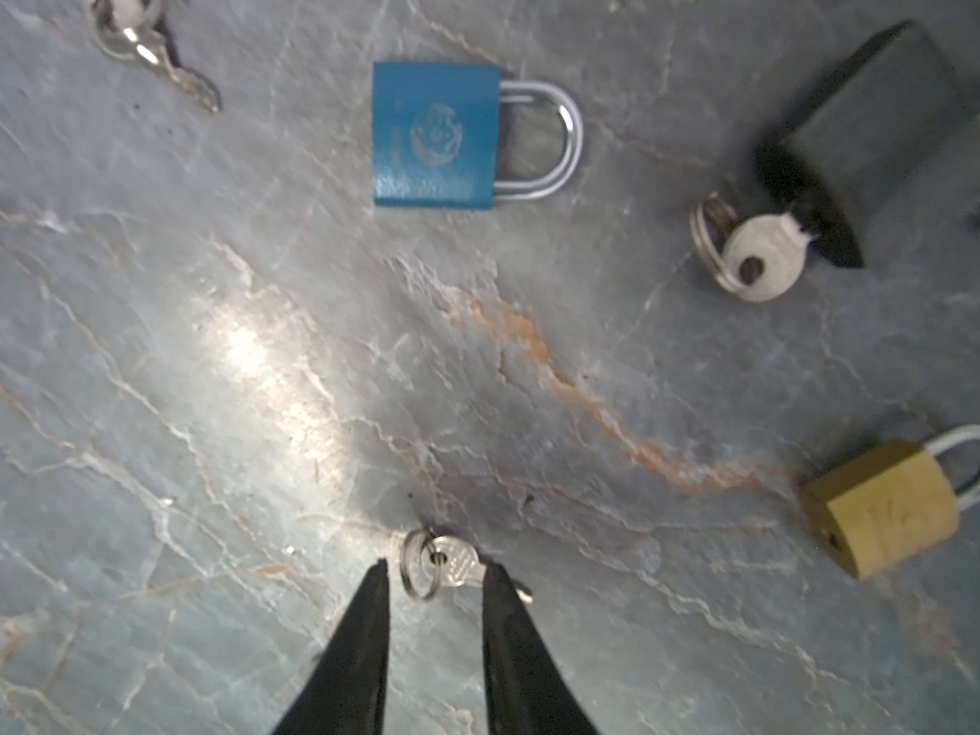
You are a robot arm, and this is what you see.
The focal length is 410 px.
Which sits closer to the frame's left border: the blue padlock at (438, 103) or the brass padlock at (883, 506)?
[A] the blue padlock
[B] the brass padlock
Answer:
A
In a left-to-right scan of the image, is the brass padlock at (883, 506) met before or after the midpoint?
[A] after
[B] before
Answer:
A
